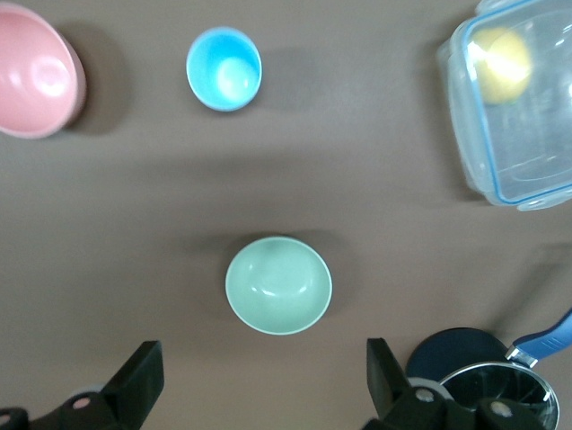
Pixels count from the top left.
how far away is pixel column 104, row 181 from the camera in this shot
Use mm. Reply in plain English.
I'd say 467 millimeters.
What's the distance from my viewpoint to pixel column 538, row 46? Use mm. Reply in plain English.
Somewhere near 365 millimeters.
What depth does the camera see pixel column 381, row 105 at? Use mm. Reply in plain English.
It's 428 millimeters away.
